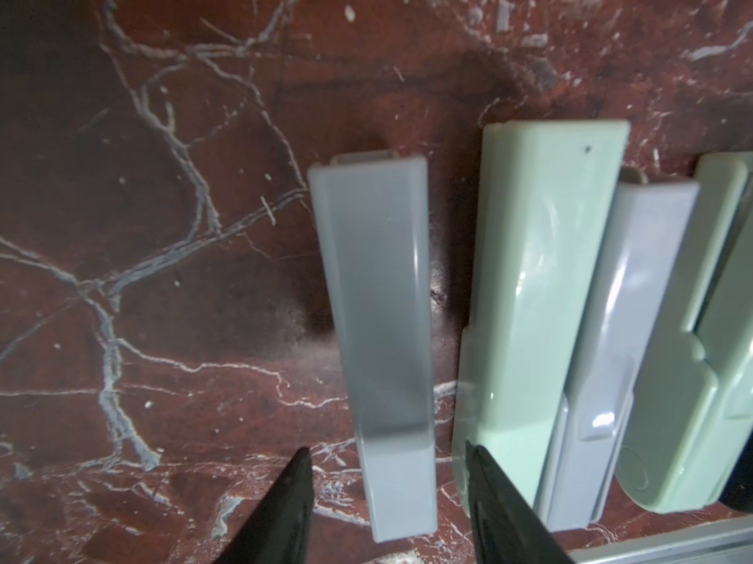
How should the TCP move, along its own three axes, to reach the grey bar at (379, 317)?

Left by 0.3 cm, up by 4.1 cm and forward by 1.1 cm.

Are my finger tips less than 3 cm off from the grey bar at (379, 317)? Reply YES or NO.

NO.

